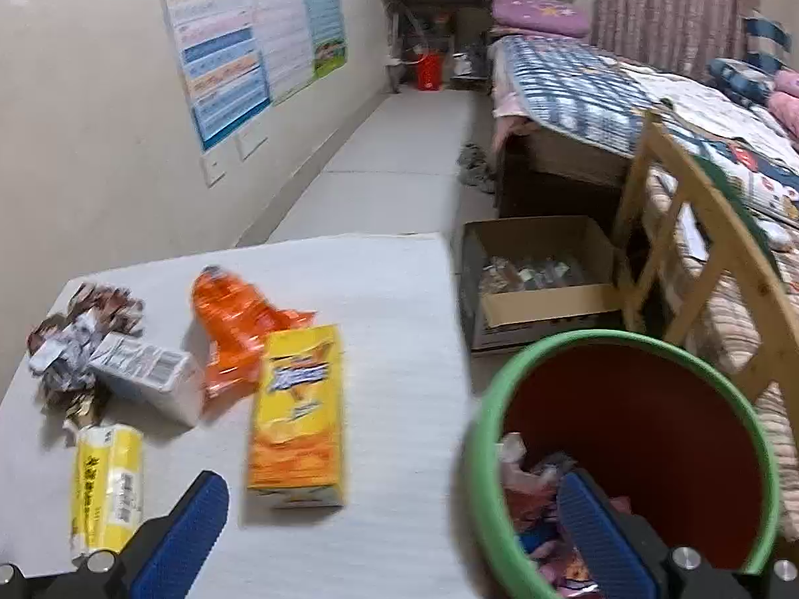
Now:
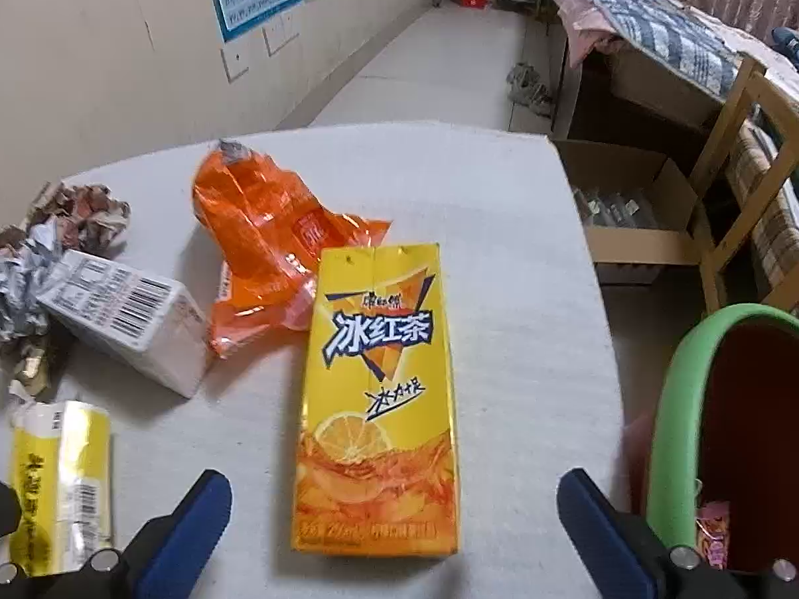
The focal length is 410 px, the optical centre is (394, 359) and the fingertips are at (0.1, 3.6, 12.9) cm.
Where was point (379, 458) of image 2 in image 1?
[294, 439]
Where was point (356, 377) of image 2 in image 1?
[285, 400]
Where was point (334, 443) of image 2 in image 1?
[271, 433]
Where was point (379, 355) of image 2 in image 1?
[298, 388]
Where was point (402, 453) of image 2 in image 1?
[307, 436]
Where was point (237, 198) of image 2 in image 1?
[219, 303]
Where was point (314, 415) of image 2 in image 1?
[262, 421]
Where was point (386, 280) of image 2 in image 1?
[305, 348]
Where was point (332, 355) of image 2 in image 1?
[272, 390]
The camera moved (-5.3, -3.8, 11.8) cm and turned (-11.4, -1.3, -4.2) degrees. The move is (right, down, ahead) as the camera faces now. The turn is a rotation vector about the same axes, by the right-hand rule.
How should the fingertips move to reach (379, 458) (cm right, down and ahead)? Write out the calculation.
Same point in image 1: (294, 439)
Lens distortion: small
Corrected for the turn = (294, 439) rotated by (11.4, 1.3, 4.2) degrees = (303, 349)
Disparity in y = 349 − 458 = -109 px
Pixels from centre = 349 − 359 = -10 px
Depth = (focal length × move down − pixels from centre × move ahead) ÷ disparity = (410 × (-3.8) − (-10) × 11.8) ÷ (-109) = (-1558 − (-118)) ÷ (-109) = -1440 ÷ (-109) = 13.2 cm
Right of the camera = (x − centre x) × depth ÷ focal length = (379 − 394) × 13.2 ÷ 410 = -0.5 cm
Down from the camera = (y − centre y) × depth ÷ focal length = (458 − 359) × 13.2 ÷ 410 = 3.2 cm
Offset = (right, down, depth) − fingertips = (-0.5, 3.2, 13.2) − (0.1, 3.6, 12.9) = (-0.6, -0.4, 0.3) cm
Between the fingers? yes
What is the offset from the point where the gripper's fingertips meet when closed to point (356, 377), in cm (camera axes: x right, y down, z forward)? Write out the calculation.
Same point in image 1: (285, 400)
Lens distortion: small
Corrected for the turn = (285, 400) rotated by (11.4, 1.3, 4.2) degrees = (295, 310)
Disparity in y = 310 − 377 = -67 px
Pixels from centre = 310 − 359 = -49 px
Depth = (focal length × move down − pixels from centre × move ahead) ÷ disparity = (410 × (-3.8) − (-49) × 11.8) ÷ (-67) = (-1558 − (-578.2)) ÷ (-67) = -979.8 ÷ (-67) = 14.6 cm
Right of the camera = (x − centre x) × depth ÷ focal length = (356 − 394) × 14.6 ÷ 410 = -1.4 cm
Down from the camera = (y − centre y) × depth ÷ focal length = (377 − 359) × 14.6 ÷ 410 = 0.6 cm
Offset = (right, down, depth) − fingertips = (-1.4, 0.6, 14.6) − (0.1, 3.6, 12.9) = (-1.5, -3.0, 1.7) cm
Between the fingers? no
